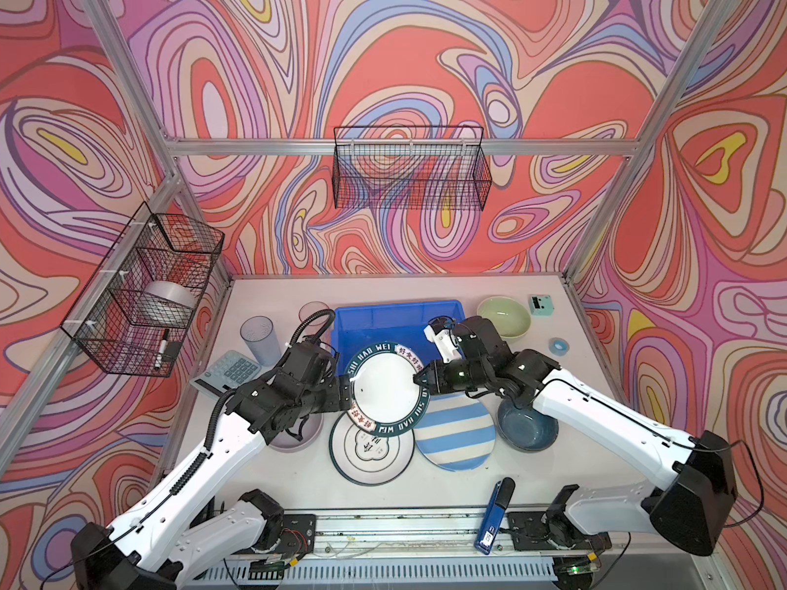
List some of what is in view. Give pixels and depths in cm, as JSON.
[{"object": "small mint timer box", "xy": [542, 305], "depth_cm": 113.5}, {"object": "blue black handheld tool", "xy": [485, 540], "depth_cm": 71.0}, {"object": "blue tape roll", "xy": [556, 351], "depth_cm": 104.3}, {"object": "white tape roll", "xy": [173, 304], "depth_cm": 71.6}]
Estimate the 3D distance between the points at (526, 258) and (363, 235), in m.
0.58
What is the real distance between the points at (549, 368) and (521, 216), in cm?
71.5
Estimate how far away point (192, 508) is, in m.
0.43
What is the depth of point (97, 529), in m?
0.39
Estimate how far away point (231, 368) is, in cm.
97.7
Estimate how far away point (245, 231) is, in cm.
114.6
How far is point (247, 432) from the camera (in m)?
0.47
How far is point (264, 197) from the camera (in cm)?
105.5
